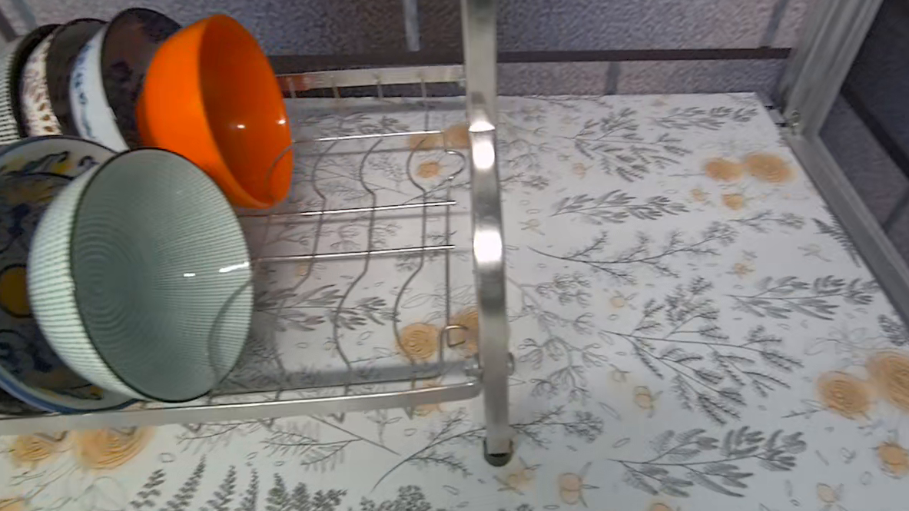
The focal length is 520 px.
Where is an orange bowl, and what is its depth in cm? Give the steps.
Pixel: (249, 146)
Endpoints: (153, 57), (291, 151)
Size in pixels = sqrt((291 - 153)^2 + (151 - 57)^2) = 167 px
Actual size ≈ 10.5 cm
Distance from the camera = focal length * actual size / size in pixels = 520 * 10.5 / 167 = 32.7 cm
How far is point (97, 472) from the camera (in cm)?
27.9
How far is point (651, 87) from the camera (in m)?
0.568
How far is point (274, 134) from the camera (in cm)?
37.1
